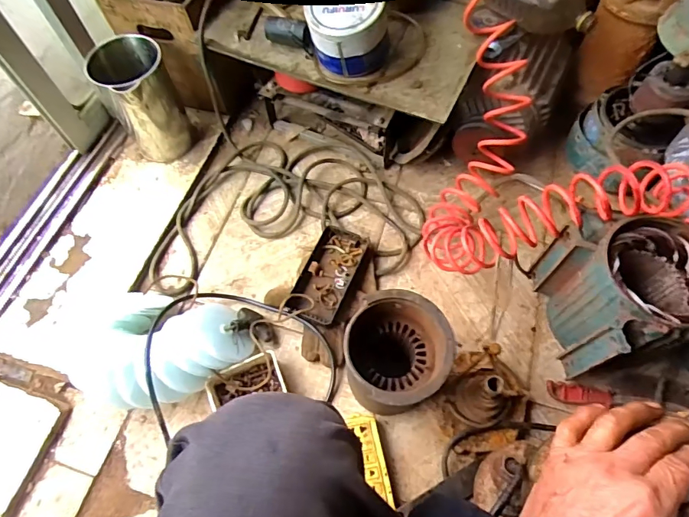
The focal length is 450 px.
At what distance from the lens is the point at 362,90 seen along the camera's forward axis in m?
0.741

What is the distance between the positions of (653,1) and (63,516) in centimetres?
125.7

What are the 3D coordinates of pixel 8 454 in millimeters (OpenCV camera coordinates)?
(-543, 317, 720)

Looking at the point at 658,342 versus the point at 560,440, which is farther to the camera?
the point at 658,342

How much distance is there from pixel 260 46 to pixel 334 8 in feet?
0.575

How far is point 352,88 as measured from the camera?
749 millimetres

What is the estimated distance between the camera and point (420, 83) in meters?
0.745

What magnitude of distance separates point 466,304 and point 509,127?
32.0cm

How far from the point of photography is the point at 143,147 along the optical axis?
3.062ft

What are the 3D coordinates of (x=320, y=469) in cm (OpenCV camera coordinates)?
(-1.2, 10.7, 22.7)

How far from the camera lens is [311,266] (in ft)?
2.631

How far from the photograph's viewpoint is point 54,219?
866mm

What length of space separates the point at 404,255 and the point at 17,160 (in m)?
0.845

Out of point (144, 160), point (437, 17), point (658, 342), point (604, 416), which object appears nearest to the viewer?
point (604, 416)

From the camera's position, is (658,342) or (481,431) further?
(481,431)

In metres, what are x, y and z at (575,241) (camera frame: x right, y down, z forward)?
(0.334, -0.025, 0.644)

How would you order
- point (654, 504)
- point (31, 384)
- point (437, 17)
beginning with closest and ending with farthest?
point (654, 504), point (31, 384), point (437, 17)

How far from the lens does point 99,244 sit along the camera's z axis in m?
0.863

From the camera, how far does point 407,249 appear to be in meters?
0.837

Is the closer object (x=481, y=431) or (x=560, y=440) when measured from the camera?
(x=560, y=440)

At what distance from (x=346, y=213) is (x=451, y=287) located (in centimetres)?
25.0

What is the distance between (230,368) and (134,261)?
0.309 metres

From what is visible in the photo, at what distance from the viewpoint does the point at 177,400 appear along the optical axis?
0.707m
